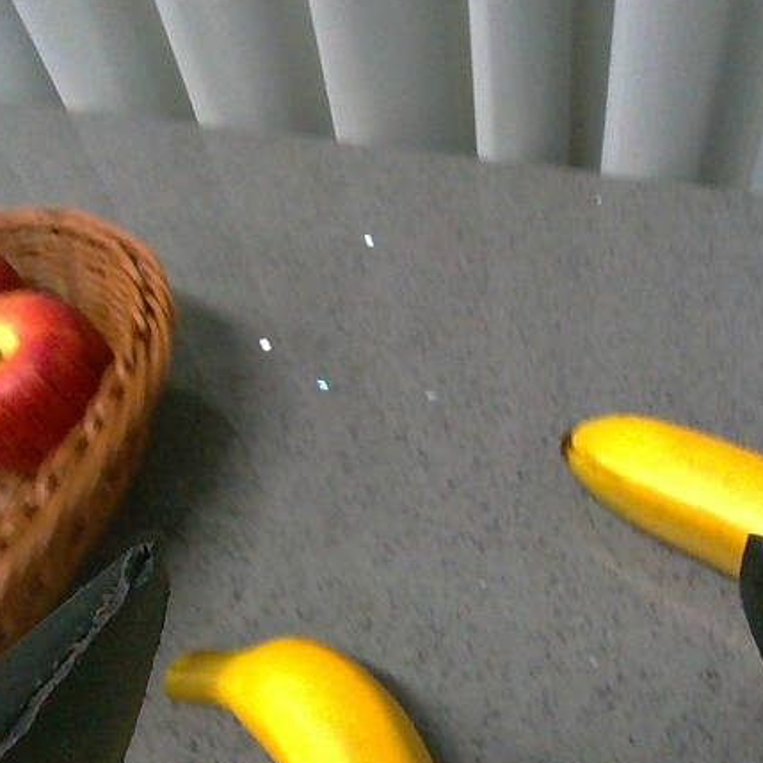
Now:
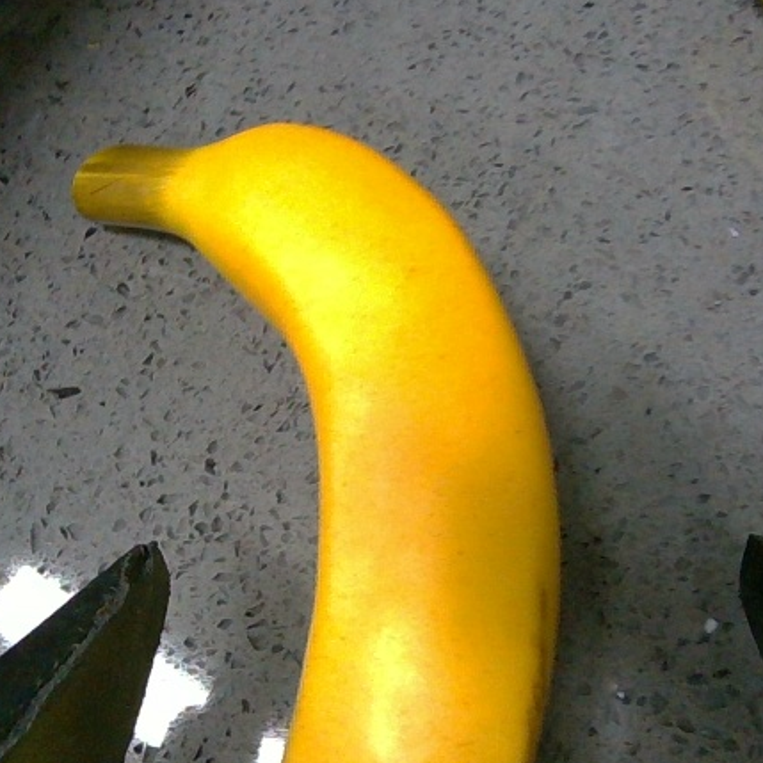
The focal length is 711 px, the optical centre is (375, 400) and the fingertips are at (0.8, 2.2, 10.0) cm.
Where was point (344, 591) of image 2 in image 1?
out of view
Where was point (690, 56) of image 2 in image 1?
[553, 533]
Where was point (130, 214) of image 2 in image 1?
[198, 696]
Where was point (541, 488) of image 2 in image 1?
out of view
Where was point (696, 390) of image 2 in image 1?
out of view
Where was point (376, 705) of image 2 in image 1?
out of view
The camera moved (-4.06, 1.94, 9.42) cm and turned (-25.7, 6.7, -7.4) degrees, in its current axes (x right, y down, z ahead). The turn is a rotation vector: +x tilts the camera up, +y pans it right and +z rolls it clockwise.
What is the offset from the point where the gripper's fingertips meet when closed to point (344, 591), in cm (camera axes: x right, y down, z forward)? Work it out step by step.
Same point in image 1: out of view, so can't triangulate
Depth ≈ 9.6 cm
Right of the camera = (x - centre x) · depth / focal length = (344 - 375) · 9.6 / 711 = -0.4 cm
Down from the camera = (y - centre y) · depth / focal length = (591 - 400) · 9.6 / 711 = 2.6 cm
From the fingertips = (right, down, depth) - fingertips = (-0.4, 2.6, 9.6) - (0.8, 2.2, 10.0) = (-1.2, 0.4, -0.4) cm
Is that point where the fingertips would close? yes
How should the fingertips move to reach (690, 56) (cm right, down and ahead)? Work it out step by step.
Same point in image 1: (553, 533)
Lens distortion: small
With the camera's turn undone = (553, 533) rotated by (25.7, -6.7, 7.4) degrees = (470, 226)
Parallax in x = 470 - 690 = -220 px
Pixels from centre = 470 - 375 = 95 px
Depth = (focal length · move right - pixels from centre · move ahead) / parallax = (711 · (-4.06) - 95 · 9.42) / (-220) = (-2886.66 - 894.9) / (-220) = -3781.56 / (-220) = 17.2 cm
Right of the camera = (x - centre x) · depth / focal length = (690 - 375) · 17.2 / 711 = 7.6 cm
Down from the camera = (y - centre y) · depth / focal length = (56 - 400) · 17.2 / 711 = -8.3 cm
From the fingertips = (right, down, depth) - fingertips = (7.6, -8.3, 17.2) - (0.8, 2.2, 10.0) = (6.8, -10.5, 7.2) cm
Is that point where the fingertips would close? no
